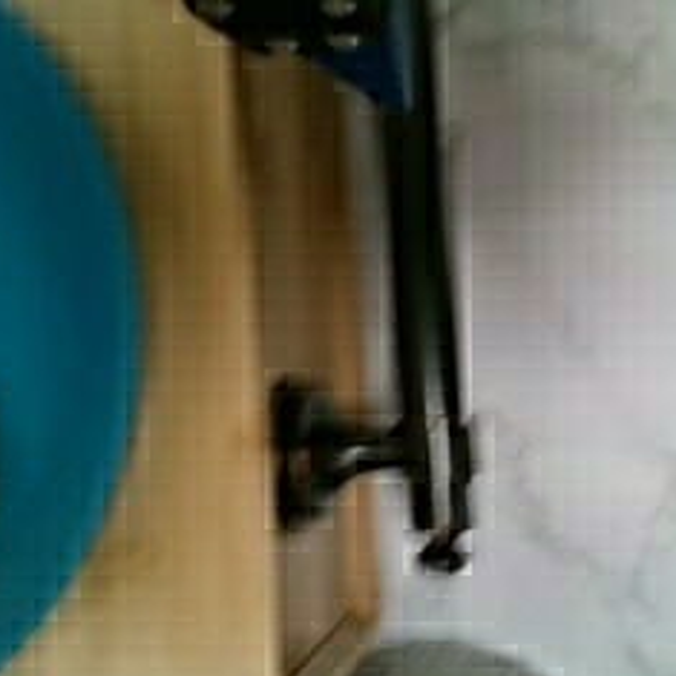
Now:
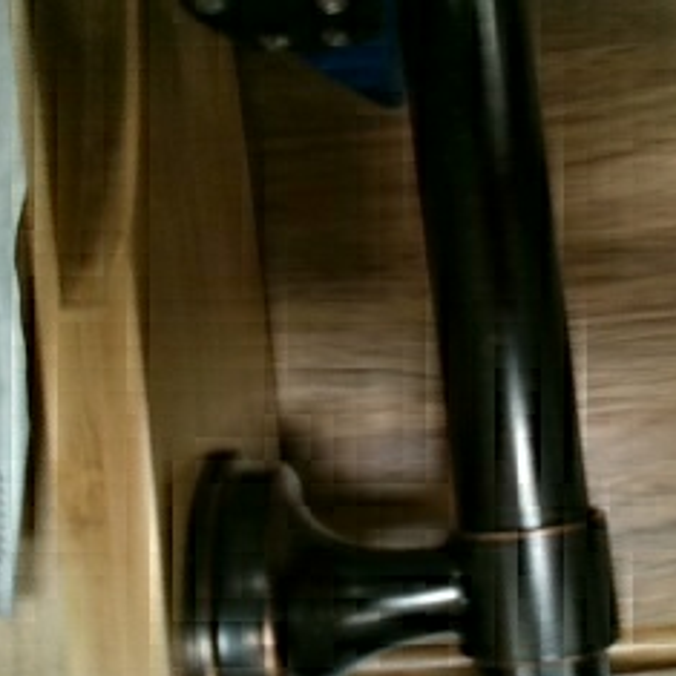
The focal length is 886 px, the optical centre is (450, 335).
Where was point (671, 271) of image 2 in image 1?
out of view
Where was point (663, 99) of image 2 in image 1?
out of view
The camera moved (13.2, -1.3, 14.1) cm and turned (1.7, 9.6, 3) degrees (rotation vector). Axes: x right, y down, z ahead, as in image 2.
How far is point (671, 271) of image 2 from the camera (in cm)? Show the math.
In image 1: out of view, so can't triangulate
Depth ≈ 21.1 cm
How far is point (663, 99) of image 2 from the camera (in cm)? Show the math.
In image 1: out of view, so can't triangulate
Depth ≈ 21.3 cm
